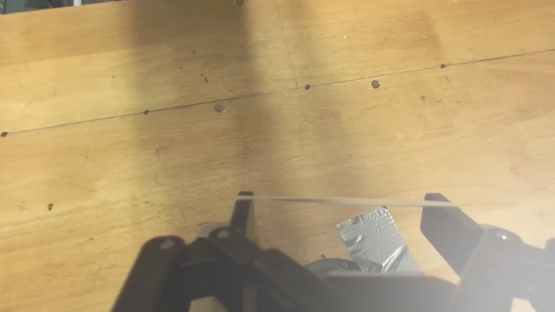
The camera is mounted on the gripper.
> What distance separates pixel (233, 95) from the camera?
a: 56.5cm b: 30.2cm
b
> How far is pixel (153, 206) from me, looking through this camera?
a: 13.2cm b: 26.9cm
b
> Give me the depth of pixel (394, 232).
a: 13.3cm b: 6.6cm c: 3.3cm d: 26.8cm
d
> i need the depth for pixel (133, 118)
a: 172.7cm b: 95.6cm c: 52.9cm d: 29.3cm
d
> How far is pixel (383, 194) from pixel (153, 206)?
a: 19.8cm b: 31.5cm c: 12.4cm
a
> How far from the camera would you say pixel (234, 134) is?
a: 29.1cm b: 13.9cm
a
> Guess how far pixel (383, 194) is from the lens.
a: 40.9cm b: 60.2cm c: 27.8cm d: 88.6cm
c
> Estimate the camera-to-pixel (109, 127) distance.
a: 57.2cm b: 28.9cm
b
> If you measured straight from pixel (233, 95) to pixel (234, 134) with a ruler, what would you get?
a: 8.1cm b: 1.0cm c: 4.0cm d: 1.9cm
c
